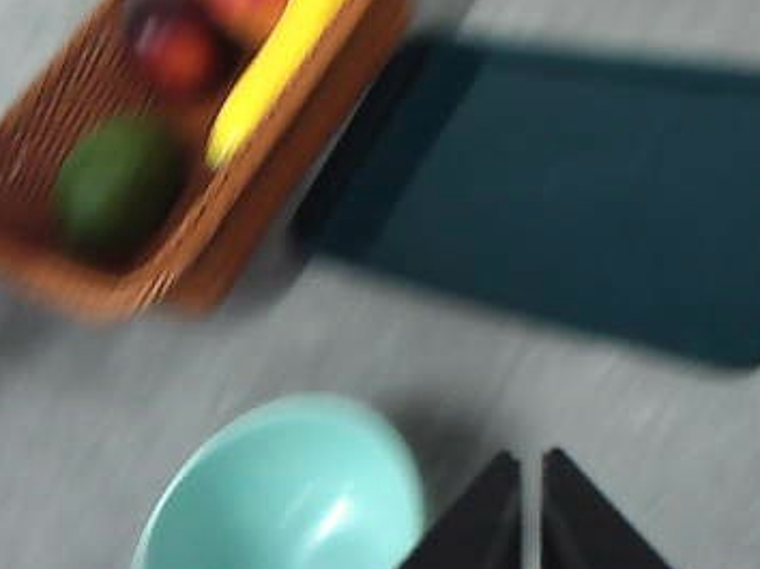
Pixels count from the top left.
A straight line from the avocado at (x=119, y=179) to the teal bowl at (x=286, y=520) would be 8.7 inches long.
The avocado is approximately 3.2 inches in width.
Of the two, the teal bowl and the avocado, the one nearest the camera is the teal bowl.
